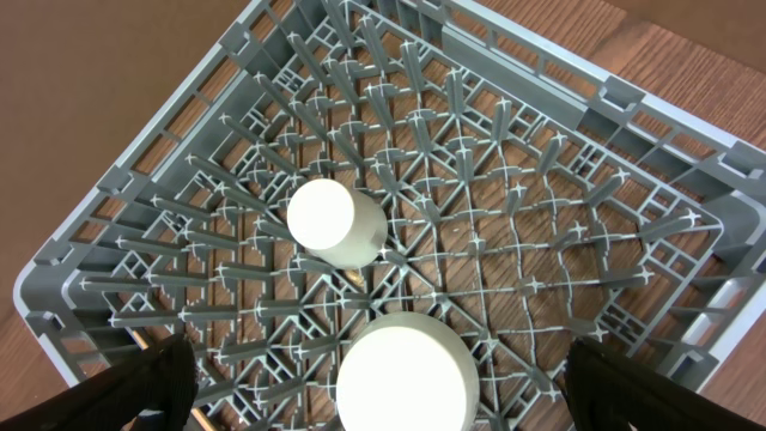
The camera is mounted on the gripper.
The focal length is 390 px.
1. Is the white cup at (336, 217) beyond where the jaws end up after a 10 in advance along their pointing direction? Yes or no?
No.
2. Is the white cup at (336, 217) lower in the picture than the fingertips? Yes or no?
No.
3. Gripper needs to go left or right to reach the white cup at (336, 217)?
Left.
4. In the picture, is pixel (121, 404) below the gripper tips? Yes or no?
Yes.
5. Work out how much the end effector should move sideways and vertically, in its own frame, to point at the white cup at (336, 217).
Left: 1.4 in / down: 2.3 in.
